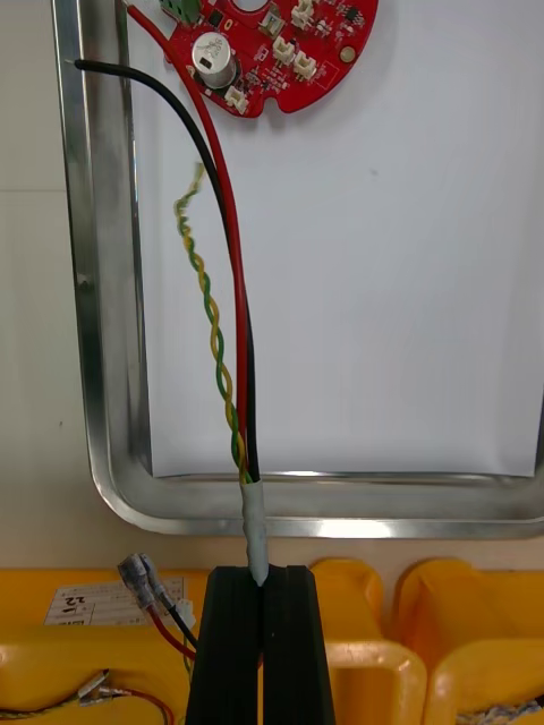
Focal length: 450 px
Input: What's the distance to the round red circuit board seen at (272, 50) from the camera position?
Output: About 187 mm.
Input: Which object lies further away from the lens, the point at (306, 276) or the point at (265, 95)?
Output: The point at (306, 276).
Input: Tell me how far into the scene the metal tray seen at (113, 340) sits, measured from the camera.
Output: About 210 mm.
